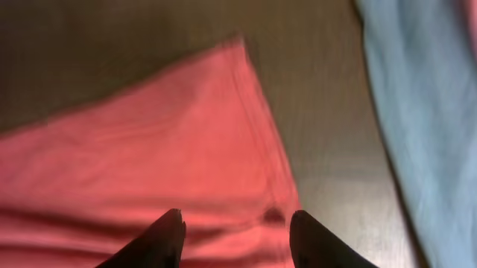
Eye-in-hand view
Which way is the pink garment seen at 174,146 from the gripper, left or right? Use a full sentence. Horizontally, the pink garment seen at 174,146 is offset from the gripper to the left.
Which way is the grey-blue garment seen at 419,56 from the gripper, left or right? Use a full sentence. Horizontally, the grey-blue garment seen at 419,56 is offset from the gripper to the right.
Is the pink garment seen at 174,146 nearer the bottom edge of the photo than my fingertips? No.
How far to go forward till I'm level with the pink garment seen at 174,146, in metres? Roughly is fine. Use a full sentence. For the fingertips to be even with the pink garment seen at 174,146, the arm must advance 0.11 m.
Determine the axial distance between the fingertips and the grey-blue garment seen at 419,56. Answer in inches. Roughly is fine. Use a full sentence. Projected onto the approach axis, the distance from the fingertips to the grey-blue garment seen at 419,56 comes to 4 in.
